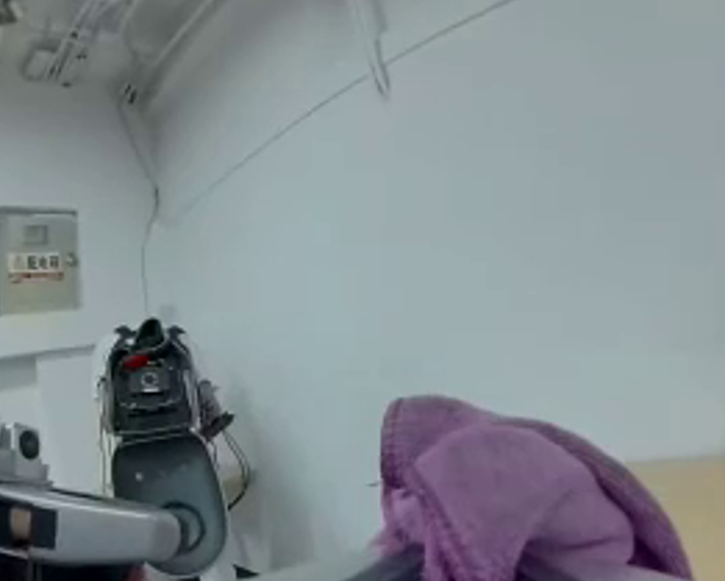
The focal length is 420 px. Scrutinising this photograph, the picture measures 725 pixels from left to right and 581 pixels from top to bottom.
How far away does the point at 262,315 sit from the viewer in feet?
6.347

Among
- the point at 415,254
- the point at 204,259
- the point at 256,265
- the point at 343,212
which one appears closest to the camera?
the point at 415,254

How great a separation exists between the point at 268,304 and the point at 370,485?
0.906 meters

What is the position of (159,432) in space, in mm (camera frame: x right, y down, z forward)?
(-709, 463, 1366)

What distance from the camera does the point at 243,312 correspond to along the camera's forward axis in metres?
2.041

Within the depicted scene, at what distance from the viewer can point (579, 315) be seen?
1.003 m

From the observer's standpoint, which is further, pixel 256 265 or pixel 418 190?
pixel 256 265

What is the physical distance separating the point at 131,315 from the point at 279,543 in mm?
1593

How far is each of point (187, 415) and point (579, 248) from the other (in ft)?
4.501

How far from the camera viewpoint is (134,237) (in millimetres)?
2636

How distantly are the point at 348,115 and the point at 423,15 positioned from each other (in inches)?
17.97

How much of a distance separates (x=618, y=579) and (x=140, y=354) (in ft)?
5.406

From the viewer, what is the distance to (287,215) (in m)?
1.828

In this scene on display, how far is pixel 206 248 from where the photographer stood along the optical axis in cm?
227.8

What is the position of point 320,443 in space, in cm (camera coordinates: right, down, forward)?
(-18.4, 61.6, 165.4)

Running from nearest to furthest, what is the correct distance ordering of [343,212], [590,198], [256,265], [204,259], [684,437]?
[684,437] → [590,198] → [343,212] → [256,265] → [204,259]

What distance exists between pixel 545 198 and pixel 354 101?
0.872 metres

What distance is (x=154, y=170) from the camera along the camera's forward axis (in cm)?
277.8

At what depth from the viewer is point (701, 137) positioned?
800mm

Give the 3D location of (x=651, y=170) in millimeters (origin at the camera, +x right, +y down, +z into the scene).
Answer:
(707, -325, 885)

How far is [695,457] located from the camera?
0.767m

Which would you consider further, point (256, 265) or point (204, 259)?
point (204, 259)

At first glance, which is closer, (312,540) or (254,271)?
(312,540)
